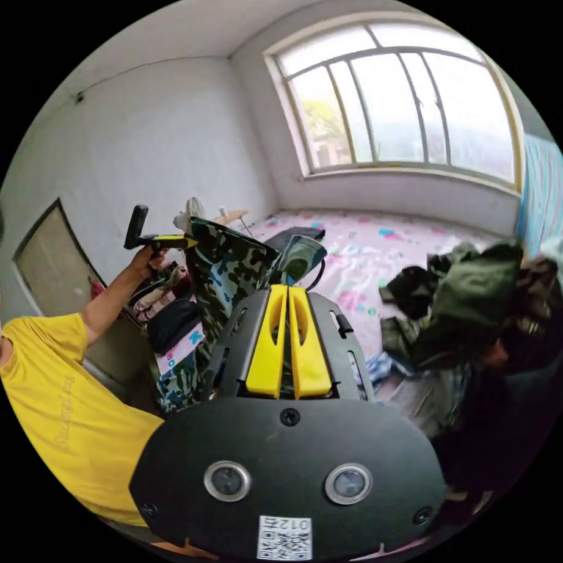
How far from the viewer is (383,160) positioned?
1435 mm

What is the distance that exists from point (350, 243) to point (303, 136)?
1779 millimetres

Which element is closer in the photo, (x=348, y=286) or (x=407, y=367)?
(x=407, y=367)

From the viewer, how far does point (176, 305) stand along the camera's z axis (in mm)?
1125

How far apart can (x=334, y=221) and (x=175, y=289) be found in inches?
68.95

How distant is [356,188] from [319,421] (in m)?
2.206

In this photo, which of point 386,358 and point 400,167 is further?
point 400,167

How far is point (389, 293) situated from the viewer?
74.9 centimetres

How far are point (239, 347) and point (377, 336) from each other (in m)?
0.721

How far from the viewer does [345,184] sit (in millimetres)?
1778

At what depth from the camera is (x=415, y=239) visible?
1041mm

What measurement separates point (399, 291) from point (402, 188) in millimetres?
1364

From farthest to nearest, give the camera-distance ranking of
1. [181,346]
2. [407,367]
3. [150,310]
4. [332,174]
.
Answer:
[332,174] → [150,310] → [181,346] → [407,367]

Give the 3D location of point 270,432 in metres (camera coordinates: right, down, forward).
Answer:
(-0.004, 0.045, 0.039)

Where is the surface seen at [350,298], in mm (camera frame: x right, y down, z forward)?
(358, 90, 844)

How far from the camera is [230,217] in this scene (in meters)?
1.616

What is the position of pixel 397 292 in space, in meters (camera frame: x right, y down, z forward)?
(0.554, 0.053, 0.699)

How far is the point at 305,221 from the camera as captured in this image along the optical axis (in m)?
1.966

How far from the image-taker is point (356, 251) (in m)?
1.183

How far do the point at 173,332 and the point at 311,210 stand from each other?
2242 mm

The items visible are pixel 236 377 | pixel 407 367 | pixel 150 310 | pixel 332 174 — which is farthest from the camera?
pixel 332 174

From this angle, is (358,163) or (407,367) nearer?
(407,367)

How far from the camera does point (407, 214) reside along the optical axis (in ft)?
4.676
